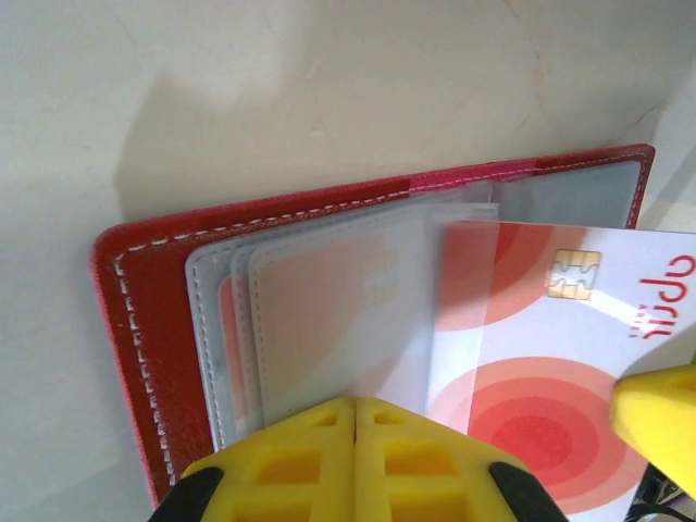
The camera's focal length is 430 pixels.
1. Compute the left/right, up/down and forward/back components of the move to the card holder located at (141, 315), in the hand frame. No need to be exact. Reply in plain English.
Shift 3 centimetres to the left, 4 centimetres up and 2 centimetres back.
2. Check whether the credit card located at (522, 326) lies right of the TCP. Return a boolean.
True
3. Camera-to-credit card located at (522, 326) range? No need to be exact. Reply in plain English.
10 centimetres from the camera.
